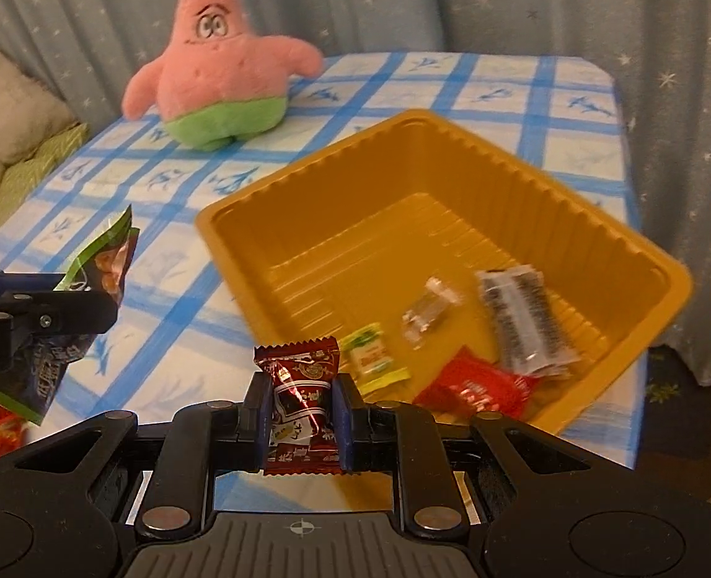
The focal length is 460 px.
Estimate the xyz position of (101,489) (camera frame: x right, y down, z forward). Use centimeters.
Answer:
(-4.0, 3.3, 6.2)

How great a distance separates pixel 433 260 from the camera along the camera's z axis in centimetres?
34.4

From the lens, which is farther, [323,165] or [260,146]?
[260,146]

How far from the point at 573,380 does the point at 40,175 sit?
115.1 centimetres

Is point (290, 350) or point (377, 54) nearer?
point (290, 350)

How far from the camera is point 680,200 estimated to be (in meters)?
0.714

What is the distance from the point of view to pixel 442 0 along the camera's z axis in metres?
0.642

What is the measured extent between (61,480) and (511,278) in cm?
27.9

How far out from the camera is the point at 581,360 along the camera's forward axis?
25.8 cm

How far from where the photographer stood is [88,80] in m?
1.069

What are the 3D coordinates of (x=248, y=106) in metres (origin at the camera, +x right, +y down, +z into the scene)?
(-0.119, -0.208, 0.495)

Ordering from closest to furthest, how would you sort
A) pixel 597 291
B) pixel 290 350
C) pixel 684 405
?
1. pixel 290 350
2. pixel 597 291
3. pixel 684 405

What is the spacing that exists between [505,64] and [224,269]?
0.511 m

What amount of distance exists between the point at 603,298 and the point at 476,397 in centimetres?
11.0

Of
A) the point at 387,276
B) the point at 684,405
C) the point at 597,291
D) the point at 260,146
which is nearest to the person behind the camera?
the point at 597,291

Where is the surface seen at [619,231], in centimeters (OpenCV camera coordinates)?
(15.6, -3.2, 24.1)

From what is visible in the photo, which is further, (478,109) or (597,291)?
(478,109)

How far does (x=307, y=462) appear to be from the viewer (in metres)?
0.123

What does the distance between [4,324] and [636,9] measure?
0.758m

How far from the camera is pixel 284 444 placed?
0.413 ft

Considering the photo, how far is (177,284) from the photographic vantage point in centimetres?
39.2

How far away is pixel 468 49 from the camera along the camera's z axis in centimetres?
69.0

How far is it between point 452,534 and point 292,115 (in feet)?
1.920
